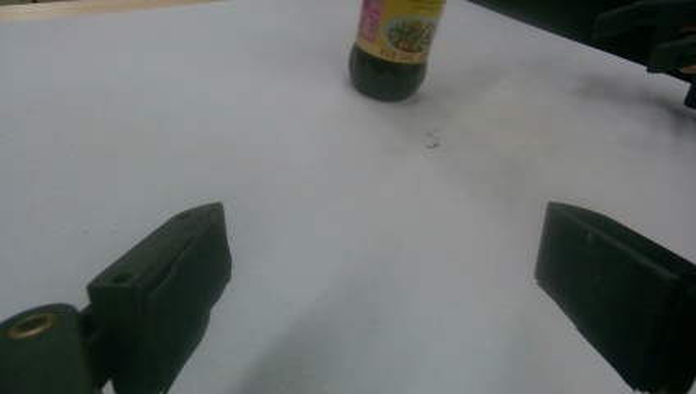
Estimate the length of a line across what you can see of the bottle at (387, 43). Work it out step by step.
True span ≈ 5.7 cm
Endpoints: (356, 36), (428, 54)
Span in the image = √((428 − 356)² + (54 − 36)²) = 74 px
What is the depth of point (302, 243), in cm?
17.8
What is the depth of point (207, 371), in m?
0.130
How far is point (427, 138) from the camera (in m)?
0.267
